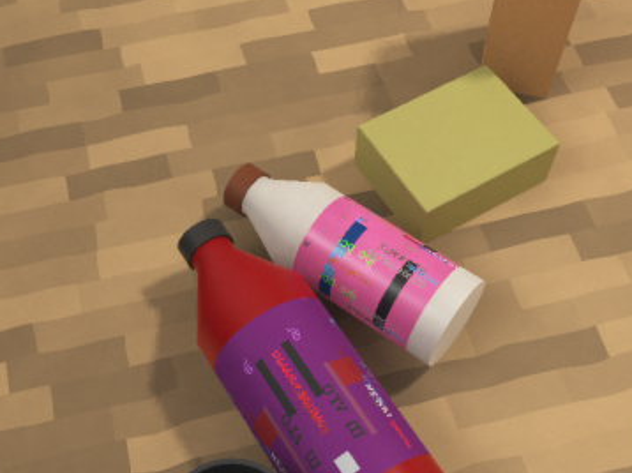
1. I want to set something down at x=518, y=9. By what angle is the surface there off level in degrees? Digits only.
90
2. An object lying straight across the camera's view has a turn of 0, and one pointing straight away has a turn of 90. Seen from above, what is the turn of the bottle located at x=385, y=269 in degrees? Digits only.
37
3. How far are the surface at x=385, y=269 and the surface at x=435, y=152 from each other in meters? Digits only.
0.10
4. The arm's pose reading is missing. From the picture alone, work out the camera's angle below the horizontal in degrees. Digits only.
58
